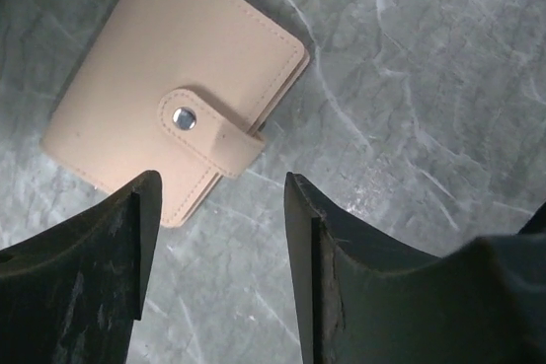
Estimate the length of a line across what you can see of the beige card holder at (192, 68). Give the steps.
Actual size ~ 8.4 cm
Opposite edges: (94, 43), (263, 142)
Size in the image = sqrt((263 - 94)**2 + (142 - 43)**2) = 196 px
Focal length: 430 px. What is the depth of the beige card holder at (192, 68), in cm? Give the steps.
Depth = focal length * actual size / size in the image = 430 * 8.4 / 196 = 18.4 cm
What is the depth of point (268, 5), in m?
0.180
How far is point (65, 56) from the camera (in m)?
0.196
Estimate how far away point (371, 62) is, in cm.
18.2
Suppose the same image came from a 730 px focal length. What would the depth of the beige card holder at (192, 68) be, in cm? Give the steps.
Depth = focal length * actual size / size in the image = 730 * 8.4 / 196 = 31.3 cm
